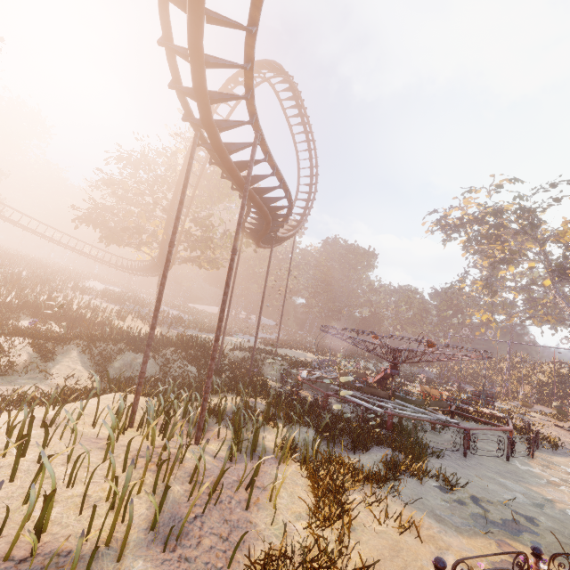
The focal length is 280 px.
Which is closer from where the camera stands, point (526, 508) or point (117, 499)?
point (117, 499)

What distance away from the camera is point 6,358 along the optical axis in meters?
11.0

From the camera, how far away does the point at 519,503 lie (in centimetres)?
801

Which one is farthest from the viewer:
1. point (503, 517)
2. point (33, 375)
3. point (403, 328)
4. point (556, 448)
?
point (403, 328)

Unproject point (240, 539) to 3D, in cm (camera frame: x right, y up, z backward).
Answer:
(-69, -399, -447)

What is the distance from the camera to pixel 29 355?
11.6m

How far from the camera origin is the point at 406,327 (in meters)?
74.6

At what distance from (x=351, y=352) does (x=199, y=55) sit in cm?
4624

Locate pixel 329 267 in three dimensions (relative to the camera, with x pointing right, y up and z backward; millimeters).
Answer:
(12349, 4768, -78250)

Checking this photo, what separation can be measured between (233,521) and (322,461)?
3.51 meters

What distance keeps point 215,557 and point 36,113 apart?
112503 millimetres

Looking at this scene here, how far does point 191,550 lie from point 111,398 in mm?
6688

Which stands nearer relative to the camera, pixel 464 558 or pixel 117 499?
pixel 464 558

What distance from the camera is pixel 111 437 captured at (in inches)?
214

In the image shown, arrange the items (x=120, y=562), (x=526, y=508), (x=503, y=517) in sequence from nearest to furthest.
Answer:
(x=120, y=562), (x=503, y=517), (x=526, y=508)

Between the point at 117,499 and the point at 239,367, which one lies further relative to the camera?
the point at 239,367

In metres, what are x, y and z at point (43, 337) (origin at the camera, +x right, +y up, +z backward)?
(-11.26, -2.47, -13.27)

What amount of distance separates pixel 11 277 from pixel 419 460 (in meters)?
30.9

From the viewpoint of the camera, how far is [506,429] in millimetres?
12992

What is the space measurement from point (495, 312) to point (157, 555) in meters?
70.1

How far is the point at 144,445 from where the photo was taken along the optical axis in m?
6.69

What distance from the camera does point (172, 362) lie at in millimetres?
16531

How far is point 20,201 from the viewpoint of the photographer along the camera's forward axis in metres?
66.6
